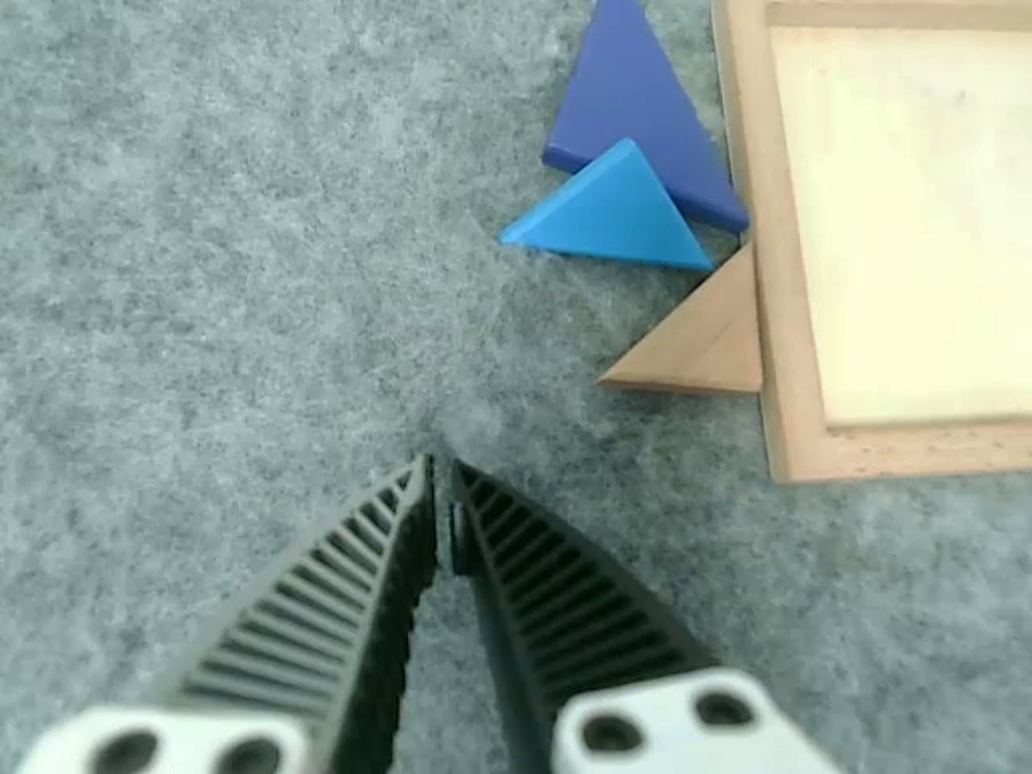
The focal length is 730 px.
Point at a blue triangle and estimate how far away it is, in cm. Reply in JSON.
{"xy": [613, 210], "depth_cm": 15.3}
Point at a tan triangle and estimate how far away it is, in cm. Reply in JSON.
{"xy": [702, 339], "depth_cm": 15.3}
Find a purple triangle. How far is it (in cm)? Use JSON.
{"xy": [637, 99], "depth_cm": 16.3}
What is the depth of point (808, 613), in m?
0.147
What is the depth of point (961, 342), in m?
0.159
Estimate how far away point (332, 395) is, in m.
0.147
